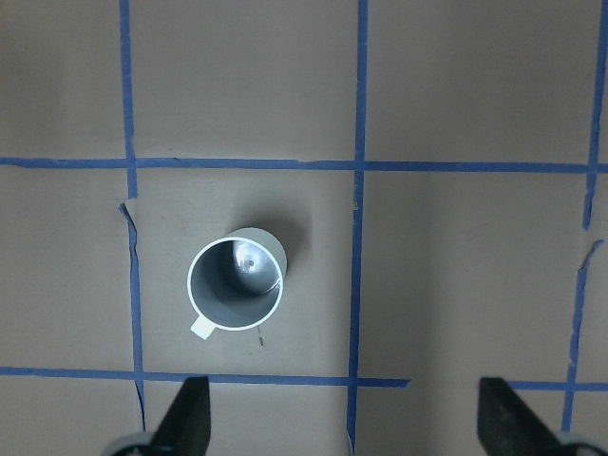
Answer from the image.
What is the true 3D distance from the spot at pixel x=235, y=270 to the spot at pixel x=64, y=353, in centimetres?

21.7 cm.

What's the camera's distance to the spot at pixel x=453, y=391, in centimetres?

48.7 cm.

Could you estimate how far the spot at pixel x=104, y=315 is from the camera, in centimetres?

48.5 cm.

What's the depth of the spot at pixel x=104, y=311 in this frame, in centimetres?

48.4 cm.

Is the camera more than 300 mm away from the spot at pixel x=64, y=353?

Yes.

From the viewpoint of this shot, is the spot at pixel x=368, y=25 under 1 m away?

Yes.

